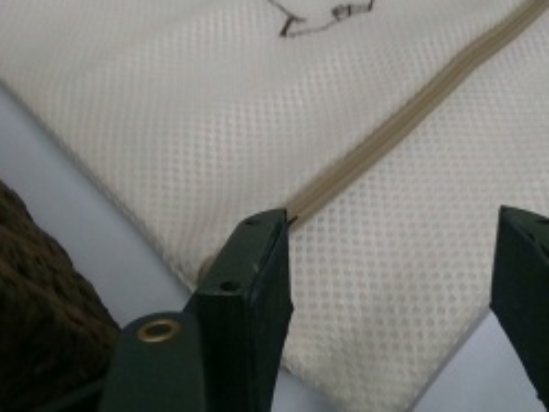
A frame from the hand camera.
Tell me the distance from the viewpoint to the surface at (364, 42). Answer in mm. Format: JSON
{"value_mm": 220}
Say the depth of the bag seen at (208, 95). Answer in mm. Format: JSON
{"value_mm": 217}
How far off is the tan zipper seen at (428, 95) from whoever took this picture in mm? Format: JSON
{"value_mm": 196}
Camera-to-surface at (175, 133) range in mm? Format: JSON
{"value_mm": 207}
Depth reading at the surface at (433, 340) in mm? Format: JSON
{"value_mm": 140}
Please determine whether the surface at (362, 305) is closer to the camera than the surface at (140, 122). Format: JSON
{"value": true}
